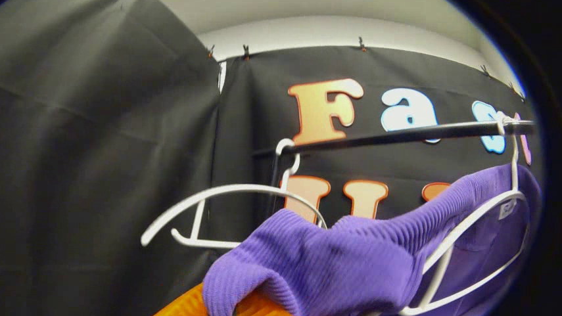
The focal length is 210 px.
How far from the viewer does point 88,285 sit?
0.768ft

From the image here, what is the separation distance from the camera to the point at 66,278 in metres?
0.188

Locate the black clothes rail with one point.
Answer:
[397,134]

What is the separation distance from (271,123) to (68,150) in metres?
0.689

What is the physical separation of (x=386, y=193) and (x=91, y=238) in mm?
801

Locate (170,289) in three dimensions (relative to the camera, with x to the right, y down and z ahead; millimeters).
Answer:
(-314, 465, 461)

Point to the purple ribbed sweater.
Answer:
[331,261]

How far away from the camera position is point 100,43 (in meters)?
0.316

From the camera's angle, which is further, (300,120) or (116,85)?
(300,120)

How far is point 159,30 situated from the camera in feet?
1.746

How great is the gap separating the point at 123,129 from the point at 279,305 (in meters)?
0.562

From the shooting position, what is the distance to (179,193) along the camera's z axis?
592mm

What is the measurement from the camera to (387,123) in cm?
66.4

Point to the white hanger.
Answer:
[469,248]

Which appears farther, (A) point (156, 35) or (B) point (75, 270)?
(A) point (156, 35)

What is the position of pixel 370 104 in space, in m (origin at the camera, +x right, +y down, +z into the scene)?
(0.344, -0.225, 0.716)

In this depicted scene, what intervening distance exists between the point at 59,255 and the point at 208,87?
91.3 centimetres

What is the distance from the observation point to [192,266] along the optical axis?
0.565 meters

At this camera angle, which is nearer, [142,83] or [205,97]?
[142,83]

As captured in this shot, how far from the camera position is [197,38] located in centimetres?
80.3
